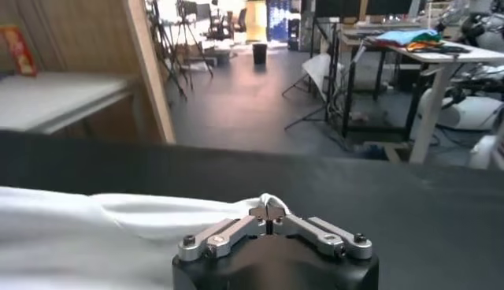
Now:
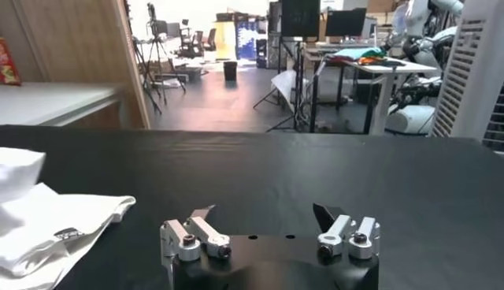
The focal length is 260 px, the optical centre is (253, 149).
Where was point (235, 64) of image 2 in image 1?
[264, 46]
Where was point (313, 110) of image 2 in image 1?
[348, 101]
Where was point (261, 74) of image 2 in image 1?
[292, 57]
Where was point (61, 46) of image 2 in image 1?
[75, 32]
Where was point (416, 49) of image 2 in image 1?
[480, 29]
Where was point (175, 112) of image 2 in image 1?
[200, 99]
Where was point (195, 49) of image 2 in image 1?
[225, 30]
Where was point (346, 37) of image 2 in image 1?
[390, 16]
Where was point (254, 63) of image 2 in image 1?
[285, 45]
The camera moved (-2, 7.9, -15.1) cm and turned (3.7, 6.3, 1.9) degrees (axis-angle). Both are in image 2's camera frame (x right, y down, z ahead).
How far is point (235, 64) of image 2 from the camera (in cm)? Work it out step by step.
Match in image 1: (264, 46)
Lens distortion: small
Without the rotation = (264, 46) rotated by (-3.7, -6.3, -1.9) degrees = (232, 65)
Shift in x = 232 - 235 = -3 px, too small to triangulate
Depth: about 511.9 cm
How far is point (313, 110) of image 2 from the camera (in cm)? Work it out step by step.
Match in image 1: (348, 101)
Lens distortion: small
Without the rotation = (348, 101) rotated by (-3.7, -6.3, -1.9) degrees = (315, 117)
Shift in y = 117 - 110 = 7 px, too small to triangulate
Depth: about 222.0 cm
